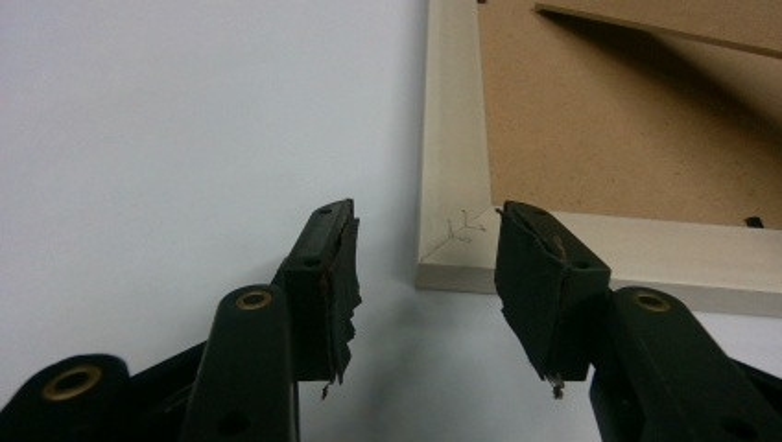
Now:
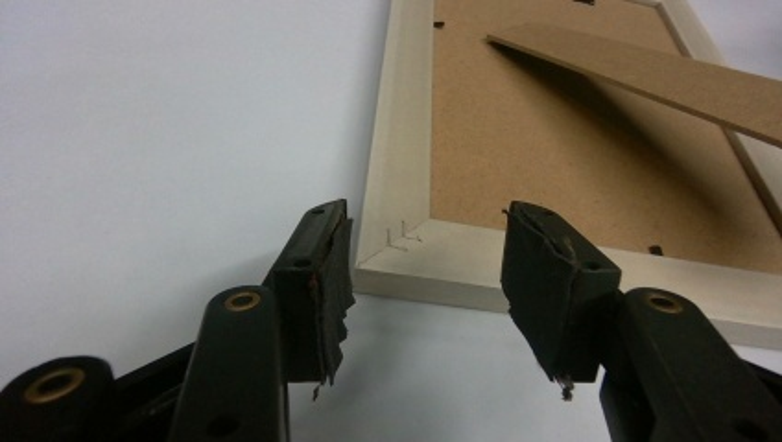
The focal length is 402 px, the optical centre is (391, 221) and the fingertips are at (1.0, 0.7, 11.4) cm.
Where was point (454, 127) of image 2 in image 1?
[509, 107]
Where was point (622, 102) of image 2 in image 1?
[697, 58]
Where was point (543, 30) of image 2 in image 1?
out of view
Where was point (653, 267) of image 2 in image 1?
[754, 242]
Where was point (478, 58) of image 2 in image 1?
[528, 29]
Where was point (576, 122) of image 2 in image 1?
[642, 88]
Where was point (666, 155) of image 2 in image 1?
[757, 114]
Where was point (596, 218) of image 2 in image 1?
[678, 191]
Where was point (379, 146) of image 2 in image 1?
[433, 136]
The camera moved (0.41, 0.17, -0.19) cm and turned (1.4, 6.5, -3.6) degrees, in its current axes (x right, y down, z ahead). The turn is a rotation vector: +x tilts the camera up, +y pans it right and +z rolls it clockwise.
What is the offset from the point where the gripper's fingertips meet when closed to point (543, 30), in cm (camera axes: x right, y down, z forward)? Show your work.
In image 1: out of view, so can't triangulate
Estimated depth: about 21.2 cm
Right of the camera: about 8.1 cm
Down from the camera: about -10.2 cm
From the fingertips = (right, down, depth) - fingertips = (8.1, -10.2, 21.2) - (1.0, 0.7, 11.4) = (7.1, -10.9, 9.8) cm
Between the fingers? no
